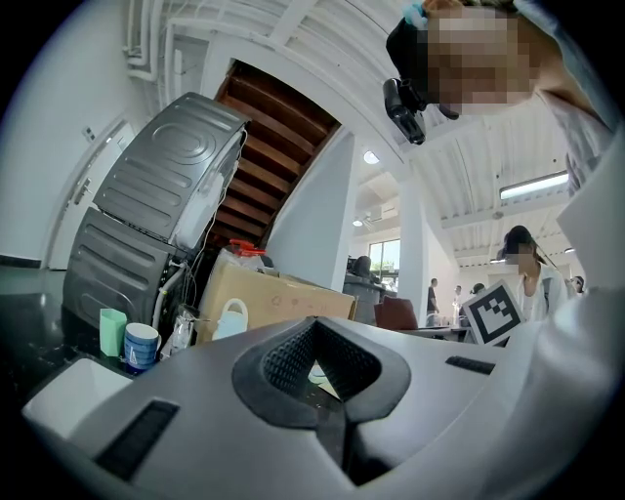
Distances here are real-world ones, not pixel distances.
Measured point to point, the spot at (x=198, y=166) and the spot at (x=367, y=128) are 5 ft apart.
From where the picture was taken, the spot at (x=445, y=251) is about 10 ft away.
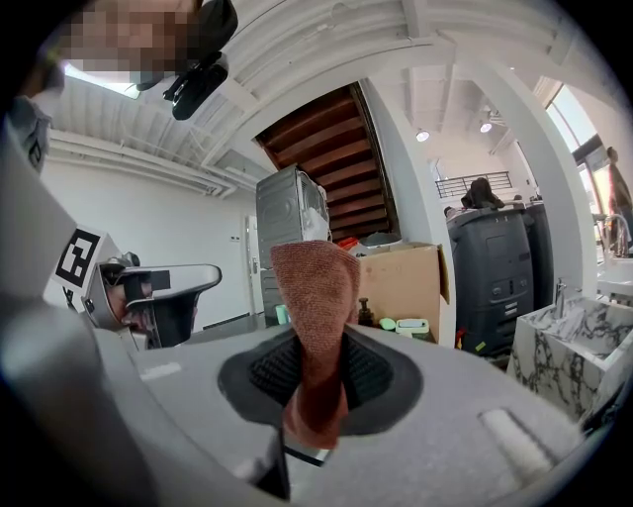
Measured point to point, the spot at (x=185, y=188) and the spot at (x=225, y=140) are 4 ft apart.
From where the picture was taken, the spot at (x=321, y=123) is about 5 ft away.
